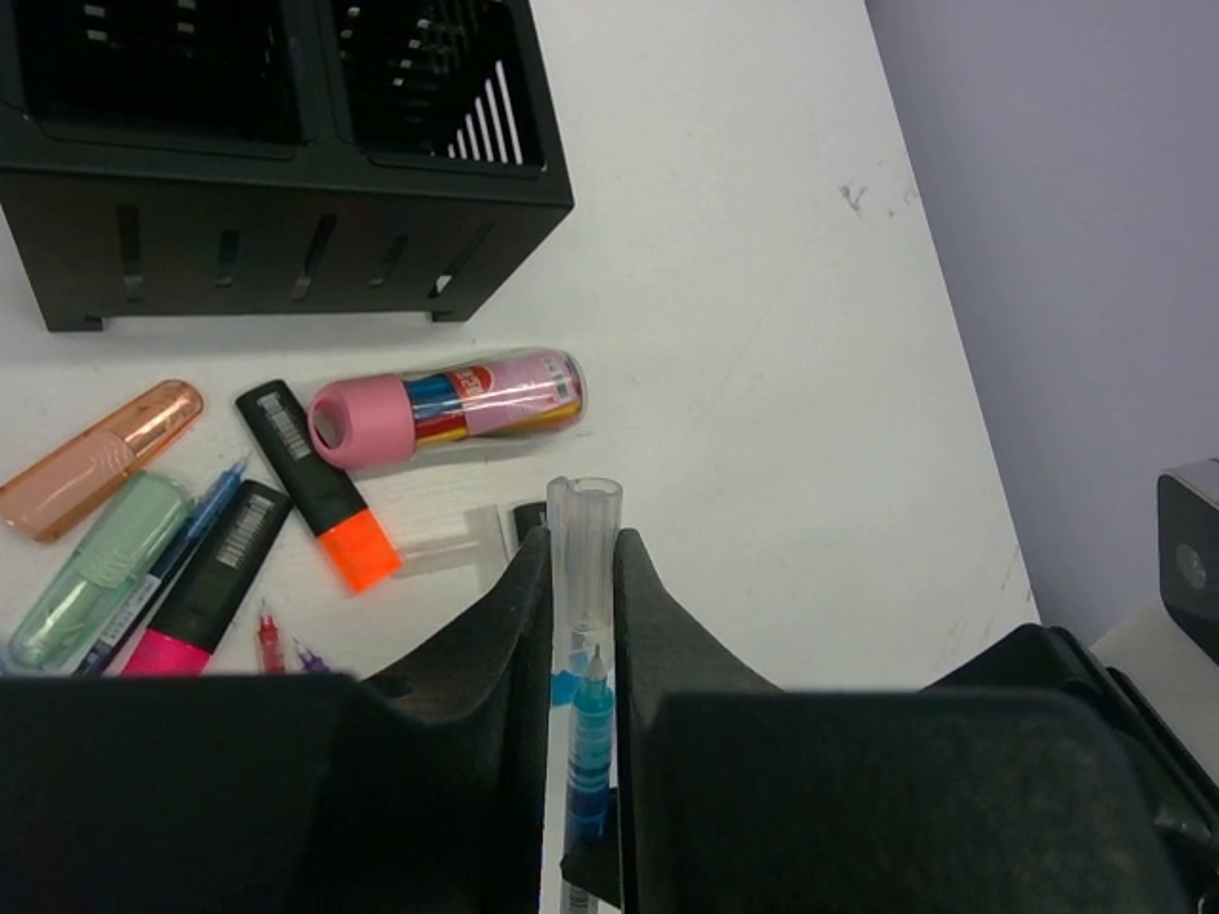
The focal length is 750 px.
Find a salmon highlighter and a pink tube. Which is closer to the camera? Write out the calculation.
Salmon highlighter: pixel (98, 456), depth ≈ 29.9 cm
Pink tube: pixel (448, 412), depth ≈ 35.2 cm
Depths: 29.9 < 35.2
Closer: salmon highlighter
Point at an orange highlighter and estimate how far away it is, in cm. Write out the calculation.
Position in the image: (324, 513)
Endpoints: (258, 386), (378, 581)
Size in pixels = √((378 - 258)² + (581 - 386)²) = 229 px
Physical size ≈ 10.4 cm
Distance = focal length · physical size / size in pixels = 750 · 10.4 / 229 = 34.1 cm
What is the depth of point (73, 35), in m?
0.284
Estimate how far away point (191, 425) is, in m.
0.329
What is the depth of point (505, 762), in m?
0.078
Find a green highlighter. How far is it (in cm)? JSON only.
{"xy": [98, 570], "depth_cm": 29.1}
